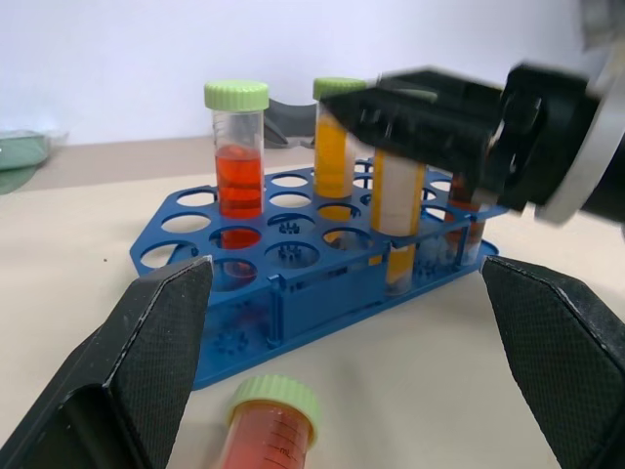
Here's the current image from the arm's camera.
the point at (589, 197) distance to camera: 0.144 m
camera range to the point at (533, 344): 0.078 m
Euclidean distance the point at (537, 191) to the point at (419, 192): 0.070 m
the point at (264, 436) vs the point at (537, 191) nearer: the point at (264, 436)
lens-to-point at (326, 208) distance: 0.249 m
viewer distance to the point at (419, 192): 0.213 m
